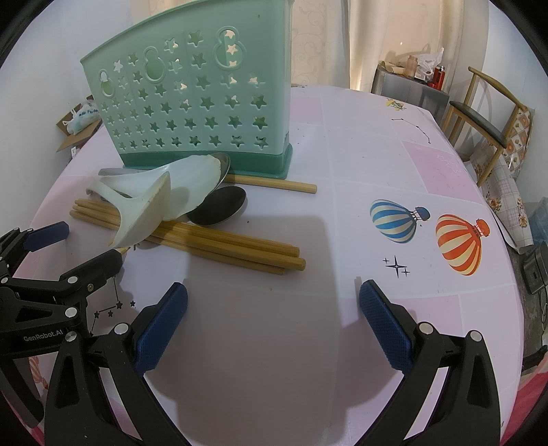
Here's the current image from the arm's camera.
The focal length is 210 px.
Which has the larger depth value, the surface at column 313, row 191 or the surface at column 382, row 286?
The surface at column 313, row 191
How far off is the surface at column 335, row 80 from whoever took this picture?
Around 1045 mm
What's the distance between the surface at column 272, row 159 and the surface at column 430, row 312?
Around 161 mm
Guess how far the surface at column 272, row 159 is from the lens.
Around 158 mm
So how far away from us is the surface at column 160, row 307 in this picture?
Around 81 mm
